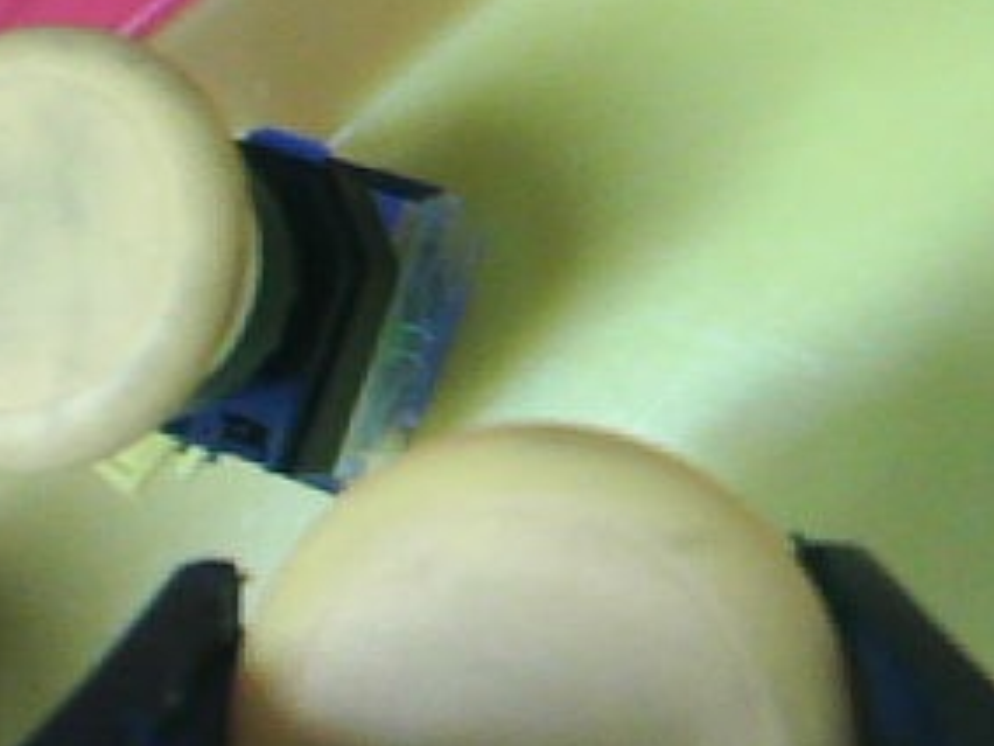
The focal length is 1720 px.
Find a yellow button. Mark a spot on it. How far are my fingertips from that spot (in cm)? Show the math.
Where the fingertips would meet: pixel (554, 692), depth ≈ 11.7 cm
Yellow button: pixel (43, 243), depth ≈ 14.3 cm
Forward = object depth - fingertip depth = 14.3 - 11.7 = 2.6 cm
Right of the fingertips ≈ -4.2 cm
Down from the fingertips ≈ -3.0 cm
Distance = sqrt(forward^2 + right^2 + down^2) = sqrt(2.6^2 + (-4.2)^2 + (-3.0)^2) = 5.8 cm
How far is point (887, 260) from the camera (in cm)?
20.0
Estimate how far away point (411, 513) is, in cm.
10.1
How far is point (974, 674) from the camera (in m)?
0.095
